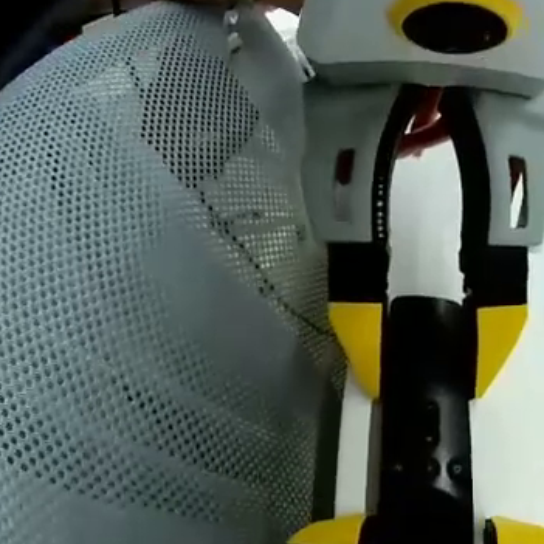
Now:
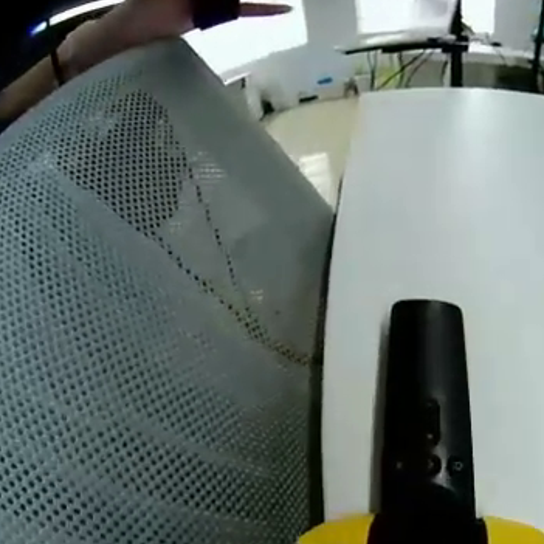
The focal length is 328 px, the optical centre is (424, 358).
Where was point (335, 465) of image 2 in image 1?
[344, 442]
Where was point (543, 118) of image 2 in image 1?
out of view
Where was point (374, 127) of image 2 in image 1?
hidden
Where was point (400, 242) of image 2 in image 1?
[432, 230]
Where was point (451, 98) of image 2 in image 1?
hidden
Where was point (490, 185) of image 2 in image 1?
hidden
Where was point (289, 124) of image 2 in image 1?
hidden
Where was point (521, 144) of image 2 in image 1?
out of view
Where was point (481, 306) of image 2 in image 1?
hidden
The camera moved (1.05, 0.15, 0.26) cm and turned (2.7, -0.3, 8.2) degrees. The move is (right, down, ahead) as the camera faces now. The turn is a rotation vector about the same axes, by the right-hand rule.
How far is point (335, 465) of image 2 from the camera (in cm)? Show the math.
Same point in image 1: (344, 442)
Lens distortion: too large to triangulate
Depth: about 14.0 cm
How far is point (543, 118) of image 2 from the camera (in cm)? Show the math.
Same point in image 1: out of view, so can't triangulate
Depth: about 39.9 cm
